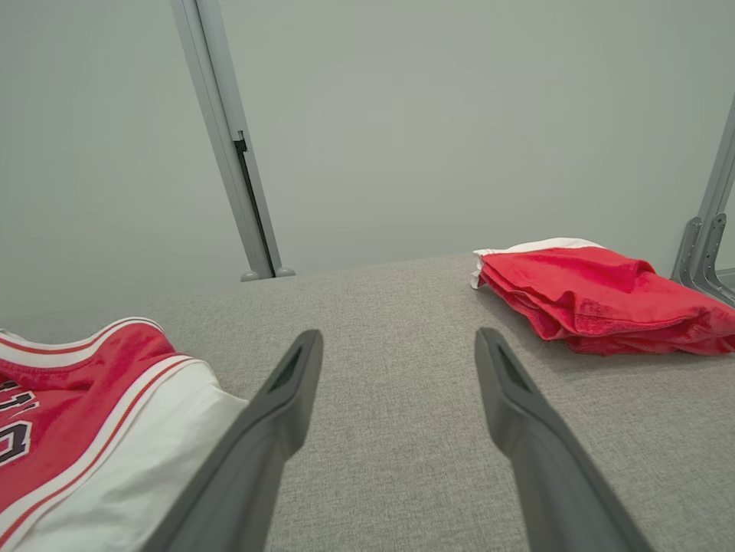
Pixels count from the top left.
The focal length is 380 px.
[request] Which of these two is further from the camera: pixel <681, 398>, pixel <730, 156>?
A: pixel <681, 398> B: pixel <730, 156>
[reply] B
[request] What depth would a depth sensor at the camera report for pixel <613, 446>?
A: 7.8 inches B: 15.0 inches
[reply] A
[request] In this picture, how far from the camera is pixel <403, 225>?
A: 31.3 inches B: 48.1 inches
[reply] A
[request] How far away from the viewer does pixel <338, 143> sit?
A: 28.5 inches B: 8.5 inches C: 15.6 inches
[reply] A
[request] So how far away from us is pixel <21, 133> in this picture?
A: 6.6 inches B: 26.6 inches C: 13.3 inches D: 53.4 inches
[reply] B
